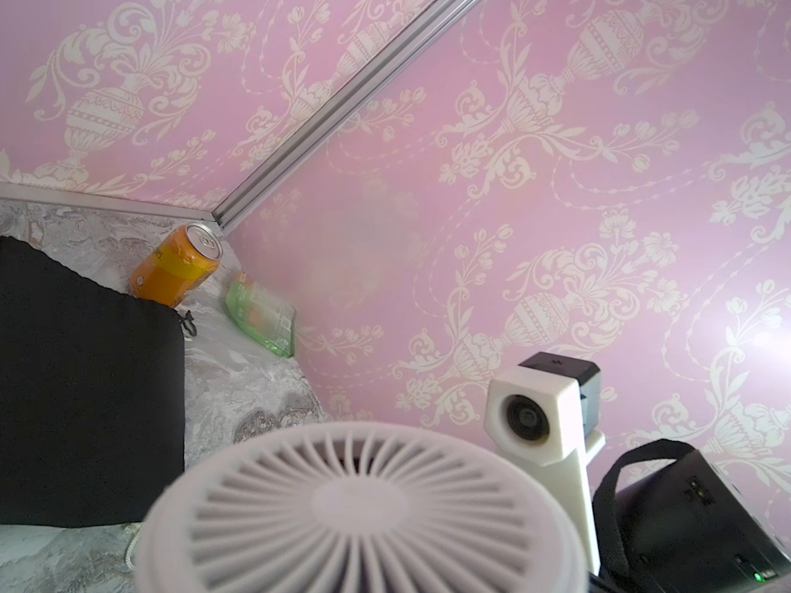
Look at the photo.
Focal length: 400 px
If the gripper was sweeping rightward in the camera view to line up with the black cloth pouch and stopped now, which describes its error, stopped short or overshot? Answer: Overshot
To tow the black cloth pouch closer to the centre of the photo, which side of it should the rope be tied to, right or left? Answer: Right
